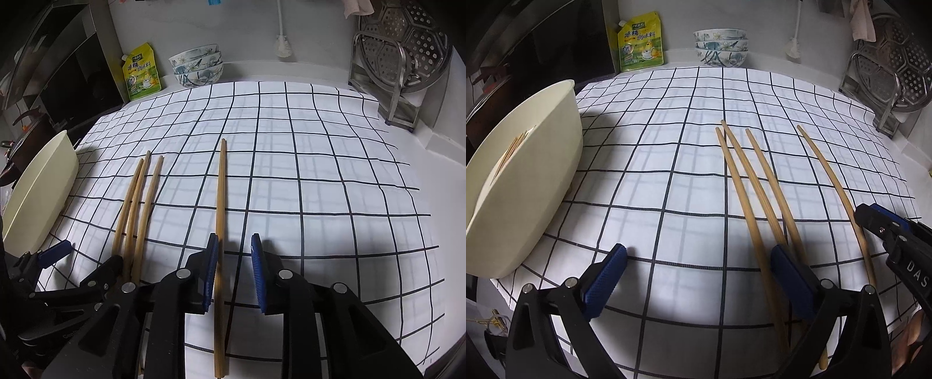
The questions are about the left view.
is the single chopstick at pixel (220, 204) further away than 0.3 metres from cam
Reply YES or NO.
NO
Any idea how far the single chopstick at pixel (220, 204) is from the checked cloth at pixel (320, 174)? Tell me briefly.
About 0.103 metres apart.
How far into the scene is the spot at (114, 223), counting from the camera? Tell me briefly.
Around 0.161 metres.
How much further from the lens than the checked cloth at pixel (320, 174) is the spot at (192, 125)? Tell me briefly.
About 0.088 metres.
